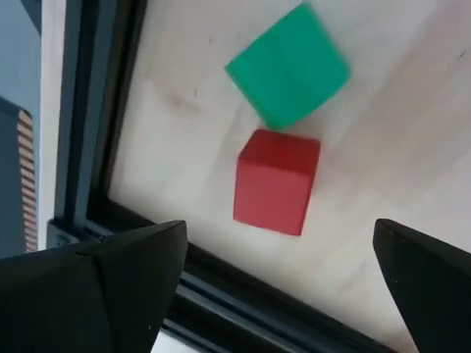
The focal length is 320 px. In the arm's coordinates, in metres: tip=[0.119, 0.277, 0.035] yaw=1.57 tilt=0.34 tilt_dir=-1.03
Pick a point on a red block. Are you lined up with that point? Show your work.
Red block: pixel (278, 163)
Going straight down, the gripper lands at: (290, 206)
Offset right in the picture ≈ -0.006 m
Offset up in the picture ≈ 0.017 m
Picture right, in the arm's axes = (cos(yaw), sin(yaw)) = (cos(1.57), sin(1.57)) = (0.001, 1.000)
Picture up, in the arm's axes = (-sin(yaw), cos(yaw)) = (-1.000, 0.001)
Move = offset right × picture right + offset up × picture up = -0.006 × (0.001, 1.000) + 0.017 × (-1.000, 0.001) = (-0.017, -0.006) m
Goal = tip + move = (0.119, 0.277) + (-0.017, -0.006) = (0.102, 0.271) m
Distance to move = √((-0.017)² + (-0.006)²) = 0.018 m
Lined up (within 0.02 m)? 0.018 < 0.02, so yes
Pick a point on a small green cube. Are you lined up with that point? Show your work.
Small green cube: pixel (288, 72)
Going straight down, the gripper lands at: (290, 206)
Offset right in the picture ≈ -0.006 m
Offset up in the picture ≈ 0.048 m
Picture right, in the arm's axes = (cos(yaw), sin(yaw)) = (cos(1.57), sin(1.57)) = (0.001, 1.000)
Picture up, in the arm's axes = (-sin(yaw), cos(yaw)) = (-1.000, 0.001)
Move = offset right × picture right + offset up × picture up = -0.006 × (0.001, 1.000) + 0.048 × (-1.000, 0.001) = (-0.048, -0.006) m
Goal = tip + move = (0.119, 0.277) + (-0.048, -0.006) = (0.071, 0.271) m
Distance to move = √((-0.048)² + (-0.006)²) = 0.048 m
Lined up (within 0.02 m)? 0.048 ≥ 0.02, so no
